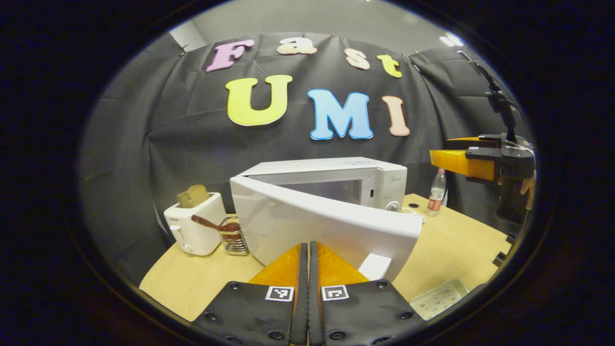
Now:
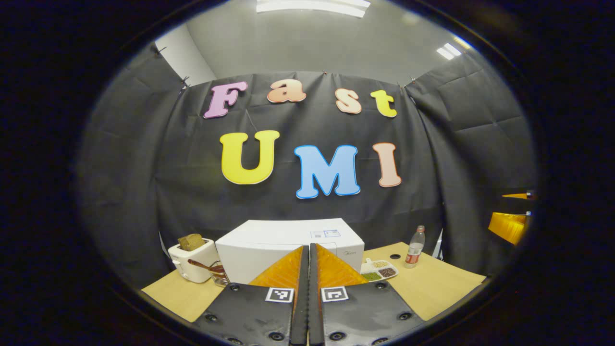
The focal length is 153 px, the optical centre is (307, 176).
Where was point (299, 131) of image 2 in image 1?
[311, 78]
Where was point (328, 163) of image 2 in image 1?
[342, 106]
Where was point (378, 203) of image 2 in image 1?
[390, 151]
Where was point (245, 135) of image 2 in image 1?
[254, 80]
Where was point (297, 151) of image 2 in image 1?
[310, 93]
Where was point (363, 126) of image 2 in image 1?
[372, 80]
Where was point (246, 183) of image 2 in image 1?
[256, 124]
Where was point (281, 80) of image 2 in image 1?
[290, 38]
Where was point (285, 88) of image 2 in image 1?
[295, 43]
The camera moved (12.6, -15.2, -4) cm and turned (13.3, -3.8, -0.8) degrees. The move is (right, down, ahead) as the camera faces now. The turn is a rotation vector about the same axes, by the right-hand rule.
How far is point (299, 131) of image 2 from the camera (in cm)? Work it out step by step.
Same point in image 1: (311, 78)
Lens distortion: too large to triangulate
Estimated depth: about 84.5 cm
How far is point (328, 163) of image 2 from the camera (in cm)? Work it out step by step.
Same point in image 1: (342, 106)
Lens distortion: too large to triangulate
Estimated depth: about 83.4 cm
